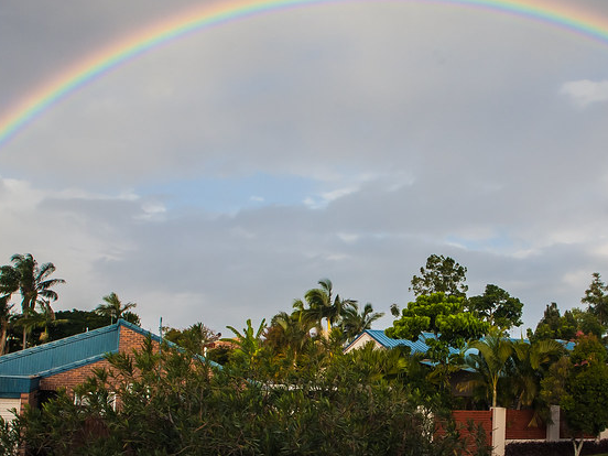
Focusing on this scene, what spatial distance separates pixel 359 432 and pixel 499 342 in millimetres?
21449

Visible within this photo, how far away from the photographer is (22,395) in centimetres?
2447

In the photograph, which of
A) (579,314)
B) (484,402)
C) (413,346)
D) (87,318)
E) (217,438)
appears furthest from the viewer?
(87,318)

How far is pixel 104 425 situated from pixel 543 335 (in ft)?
75.9

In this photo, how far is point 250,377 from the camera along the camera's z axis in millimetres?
6086

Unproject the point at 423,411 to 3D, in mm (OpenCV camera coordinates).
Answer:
(1000, 1538, 6013)

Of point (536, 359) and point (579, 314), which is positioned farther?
point (579, 314)

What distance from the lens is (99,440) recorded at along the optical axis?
5.54 metres

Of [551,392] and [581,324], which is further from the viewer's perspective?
[581,324]

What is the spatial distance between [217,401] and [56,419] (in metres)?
1.41

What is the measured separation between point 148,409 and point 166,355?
0.54 metres

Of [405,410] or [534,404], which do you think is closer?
[405,410]

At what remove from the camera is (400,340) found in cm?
3942

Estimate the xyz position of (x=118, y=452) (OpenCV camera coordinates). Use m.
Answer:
(-1.29, 1.58, 5.33)

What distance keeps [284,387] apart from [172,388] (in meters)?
0.92

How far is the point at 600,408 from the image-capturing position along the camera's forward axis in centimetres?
2325

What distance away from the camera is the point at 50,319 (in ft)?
230

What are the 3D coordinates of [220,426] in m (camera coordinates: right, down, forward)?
(-0.57, 1.40, 5.21)

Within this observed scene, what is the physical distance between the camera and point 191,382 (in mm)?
5808

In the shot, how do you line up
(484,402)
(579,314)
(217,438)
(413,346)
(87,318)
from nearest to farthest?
(217,438) < (484,402) < (413,346) < (579,314) < (87,318)

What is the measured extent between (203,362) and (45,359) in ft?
89.4

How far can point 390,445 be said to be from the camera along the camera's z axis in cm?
552

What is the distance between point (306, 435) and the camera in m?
5.10
